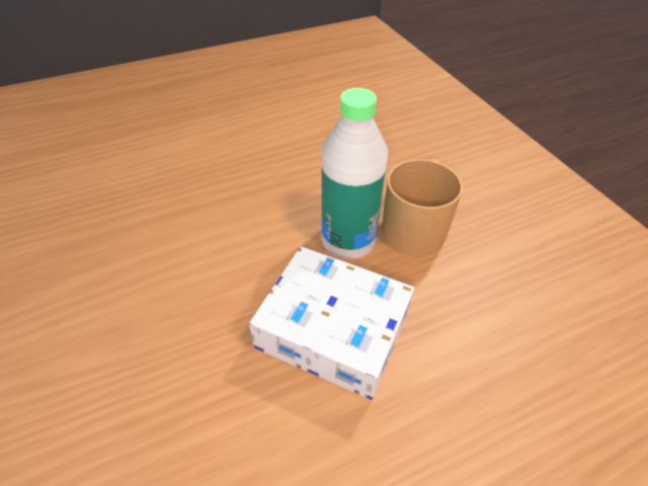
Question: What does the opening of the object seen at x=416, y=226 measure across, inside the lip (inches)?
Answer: 2.8

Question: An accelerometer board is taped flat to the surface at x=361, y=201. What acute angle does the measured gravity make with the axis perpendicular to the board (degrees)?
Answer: 90

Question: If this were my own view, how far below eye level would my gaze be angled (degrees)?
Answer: 48

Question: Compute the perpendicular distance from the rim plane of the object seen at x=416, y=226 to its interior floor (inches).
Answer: 2.8

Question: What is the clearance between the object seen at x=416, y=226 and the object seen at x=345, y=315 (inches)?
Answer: 2.8

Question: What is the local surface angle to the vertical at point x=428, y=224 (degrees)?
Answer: 1

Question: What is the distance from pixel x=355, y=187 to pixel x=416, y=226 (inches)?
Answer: 3.3

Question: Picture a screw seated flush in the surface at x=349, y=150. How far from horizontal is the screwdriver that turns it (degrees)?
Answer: 27

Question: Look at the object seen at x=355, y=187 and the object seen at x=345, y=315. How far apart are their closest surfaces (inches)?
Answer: 1.5

